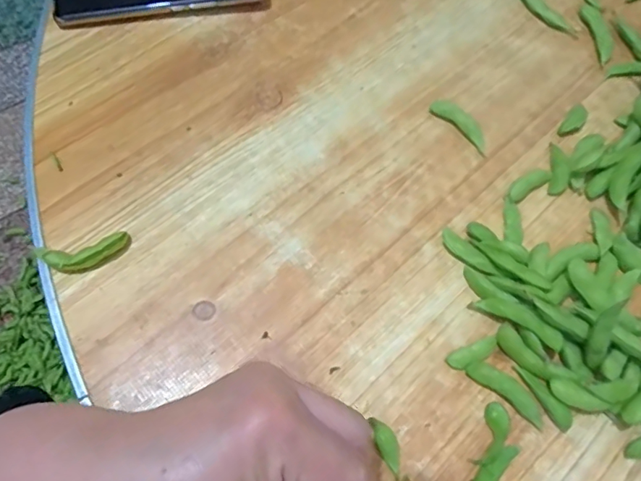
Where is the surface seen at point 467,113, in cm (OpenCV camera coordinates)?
(10.9, -9.4, 35.4)

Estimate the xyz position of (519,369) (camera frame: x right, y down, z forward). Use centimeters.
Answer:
(11.6, 7.5, 27.9)

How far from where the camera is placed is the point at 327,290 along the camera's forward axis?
0.297m

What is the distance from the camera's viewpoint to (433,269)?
306 millimetres

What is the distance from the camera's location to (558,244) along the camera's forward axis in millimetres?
316

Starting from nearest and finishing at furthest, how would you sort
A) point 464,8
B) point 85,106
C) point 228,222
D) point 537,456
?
point 537,456, point 228,222, point 85,106, point 464,8

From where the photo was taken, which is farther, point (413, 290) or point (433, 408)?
point (413, 290)

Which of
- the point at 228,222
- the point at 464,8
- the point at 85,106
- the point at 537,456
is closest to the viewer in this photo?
the point at 537,456

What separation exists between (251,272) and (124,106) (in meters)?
0.163

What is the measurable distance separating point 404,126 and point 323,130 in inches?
2.34

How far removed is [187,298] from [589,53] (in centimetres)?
36.7

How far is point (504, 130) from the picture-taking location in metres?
0.356

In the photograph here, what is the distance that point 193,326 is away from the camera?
28.3 centimetres

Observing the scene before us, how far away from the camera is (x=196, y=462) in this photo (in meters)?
0.153

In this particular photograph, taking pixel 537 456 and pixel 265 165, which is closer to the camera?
pixel 537 456

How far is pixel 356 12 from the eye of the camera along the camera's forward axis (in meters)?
0.398

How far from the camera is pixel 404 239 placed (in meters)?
0.314

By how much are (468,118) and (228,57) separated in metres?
0.188

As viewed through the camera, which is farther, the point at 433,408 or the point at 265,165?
the point at 265,165

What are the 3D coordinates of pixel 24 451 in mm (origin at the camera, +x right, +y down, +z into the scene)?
(-108, 77, 175)

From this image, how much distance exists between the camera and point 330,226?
317 mm

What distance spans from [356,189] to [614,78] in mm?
233

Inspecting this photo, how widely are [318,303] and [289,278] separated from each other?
24 millimetres
